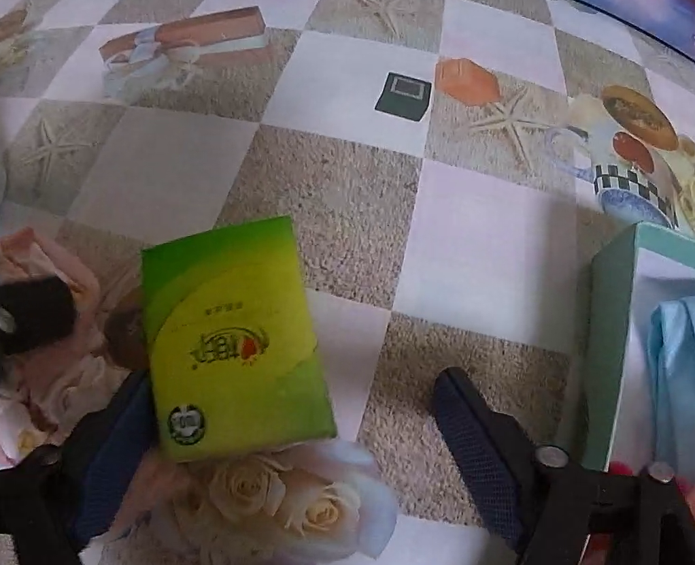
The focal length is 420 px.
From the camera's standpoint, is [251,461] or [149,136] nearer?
[251,461]

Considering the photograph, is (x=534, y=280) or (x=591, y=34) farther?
(x=591, y=34)

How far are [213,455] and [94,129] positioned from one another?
0.496 ft

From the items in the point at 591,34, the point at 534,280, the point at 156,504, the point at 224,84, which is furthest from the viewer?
the point at 591,34

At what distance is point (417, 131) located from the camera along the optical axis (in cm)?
15.6

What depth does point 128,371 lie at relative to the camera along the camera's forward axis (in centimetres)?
11.7

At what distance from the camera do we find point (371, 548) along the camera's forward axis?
0.355 ft

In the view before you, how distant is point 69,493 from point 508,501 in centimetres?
8.4

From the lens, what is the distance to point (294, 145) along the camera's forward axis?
0.152 metres

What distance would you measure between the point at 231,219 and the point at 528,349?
0.111 meters

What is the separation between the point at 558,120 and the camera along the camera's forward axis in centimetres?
16.3

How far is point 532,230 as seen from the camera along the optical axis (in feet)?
0.474

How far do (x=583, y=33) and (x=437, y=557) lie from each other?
0.887ft

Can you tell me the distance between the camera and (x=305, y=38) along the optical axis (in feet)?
0.570

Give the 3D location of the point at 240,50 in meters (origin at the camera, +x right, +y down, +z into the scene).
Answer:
(-0.048, -0.110, 0.171)

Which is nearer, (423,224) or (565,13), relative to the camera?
(423,224)

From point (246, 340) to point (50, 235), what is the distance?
0.342 ft

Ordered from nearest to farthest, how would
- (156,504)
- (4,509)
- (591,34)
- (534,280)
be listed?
1. (4,509)
2. (156,504)
3. (534,280)
4. (591,34)

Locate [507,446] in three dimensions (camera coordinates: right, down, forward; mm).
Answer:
(35, 35, 80)

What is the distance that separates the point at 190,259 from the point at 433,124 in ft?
0.355

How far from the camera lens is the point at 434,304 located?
134 mm

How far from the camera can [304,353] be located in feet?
0.348

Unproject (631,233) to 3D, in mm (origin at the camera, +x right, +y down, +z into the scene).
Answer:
(93, -14, 112)
